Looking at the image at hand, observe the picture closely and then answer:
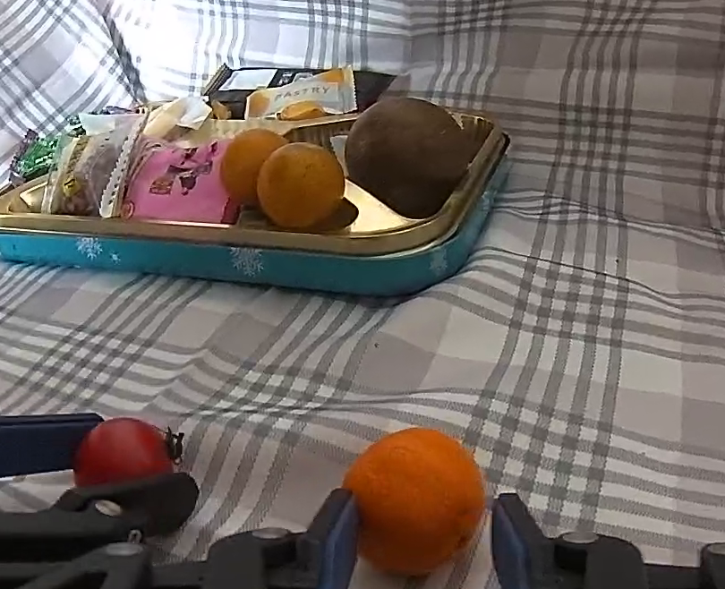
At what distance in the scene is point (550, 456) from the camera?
0.699 feet

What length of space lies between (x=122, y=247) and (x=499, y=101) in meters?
0.265

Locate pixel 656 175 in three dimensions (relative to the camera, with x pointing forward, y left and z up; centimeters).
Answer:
(40.1, -18.8, 8.0)

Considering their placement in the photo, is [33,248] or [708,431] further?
[33,248]

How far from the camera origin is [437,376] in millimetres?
251

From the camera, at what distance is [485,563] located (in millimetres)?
180

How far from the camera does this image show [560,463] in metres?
0.210

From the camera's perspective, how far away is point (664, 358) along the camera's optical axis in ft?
0.821

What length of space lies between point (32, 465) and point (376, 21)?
1.181 feet

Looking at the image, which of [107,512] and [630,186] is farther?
[630,186]

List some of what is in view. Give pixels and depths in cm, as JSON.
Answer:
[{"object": "brown fruit", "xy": [410, 151], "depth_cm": 31.5}, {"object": "tomato", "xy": [117, 449], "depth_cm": 19.2}, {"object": "orange", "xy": [419, 511], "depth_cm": 13.3}, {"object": "checked cloth", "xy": [681, 382], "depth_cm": 23.7}]

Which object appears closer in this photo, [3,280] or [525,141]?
[3,280]

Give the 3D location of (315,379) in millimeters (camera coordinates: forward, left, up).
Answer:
(257, 18, -33)

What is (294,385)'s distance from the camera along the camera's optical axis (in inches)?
10.07

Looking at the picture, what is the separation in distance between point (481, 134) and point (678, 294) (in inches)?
6.43

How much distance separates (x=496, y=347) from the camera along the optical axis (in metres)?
0.263

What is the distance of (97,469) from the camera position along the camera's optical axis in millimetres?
188

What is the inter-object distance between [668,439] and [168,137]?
0.308m
